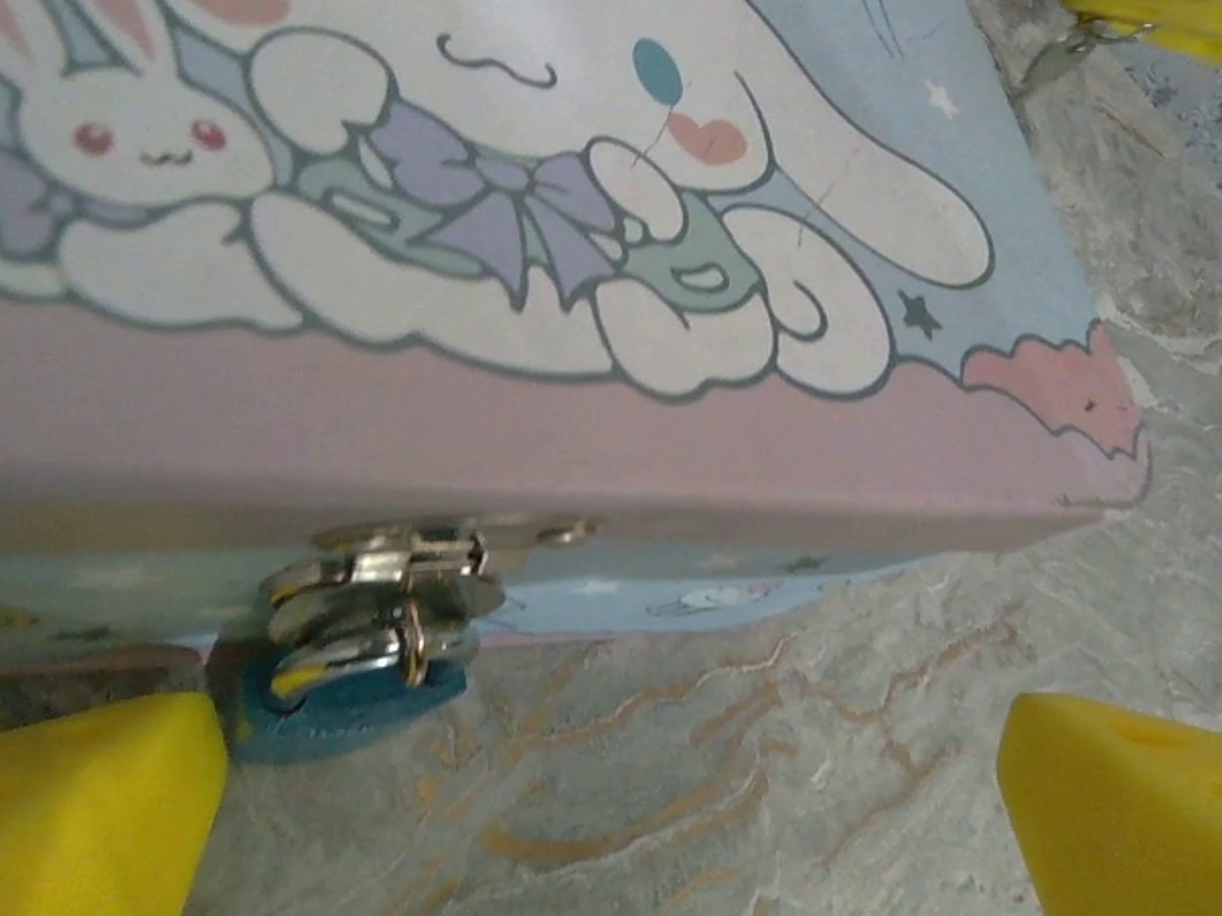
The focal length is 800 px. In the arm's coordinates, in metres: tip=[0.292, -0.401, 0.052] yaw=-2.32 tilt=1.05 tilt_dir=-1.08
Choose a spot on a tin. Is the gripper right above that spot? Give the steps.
Tin: pixel (550, 219)
Where the gripper would land: (502, 772)
Gap right in the image ≈ -0.029 m, ignoring height (the point only appears right of the landing spot because of the viewpoint)
Gap up in the image ≈ 0.031 m
Image right, in the arm's axes = (cos(yaw), sin(yaw)) = (cos(-2.32), sin(-2.32)) = (-0.681, -0.732)
Image up, in the arm's axes = (-sin(yaw), cos(yaw)) = (0.732, -0.681)
Move = gap right · image right + gap up · image up = -0.029 · (-0.681, -0.732) + 0.031 · (0.732, -0.681) = (0.042, 0.000) m
New position = tip + move = (0.292, -0.401) + (0.042, 0.000) = (0.334, -0.401) m
Distance to move = √(0.042² + 0.000²) = 0.042 m
Lined up (within 0.02 m)? 0.042 ≥ 0.02, so no
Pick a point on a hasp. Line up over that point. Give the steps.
Hasp: pixel (416, 550)
Where the gripper would land: (502, 772)
Gap right in the image ≈ -0.032 m
Gap up in the image ≈ 0.008 m
Image right, in the arm's axes = (cos(yaw), sin(yaw)) = (cos(-2.32), sin(-2.32)) = (-0.681, -0.732)
Image up, in the arm's axes = (-sin(yaw), cos(yaw)) = (0.732, -0.681)
Move = gap right · image right + gap up · image up = -0.032 · (-0.681, -0.732) + 0.008 · (0.732, -0.681) = (0.028, 0.018) m
New position = tip + move = (0.292, -0.401) + (0.028, 0.018) = (0.320, -0.383) m
Distance to move = √(0.028² + 0.018²) = 0.033 m
Already lined up (within 0.02 m)? 0.033 ≥ 0.02, so no
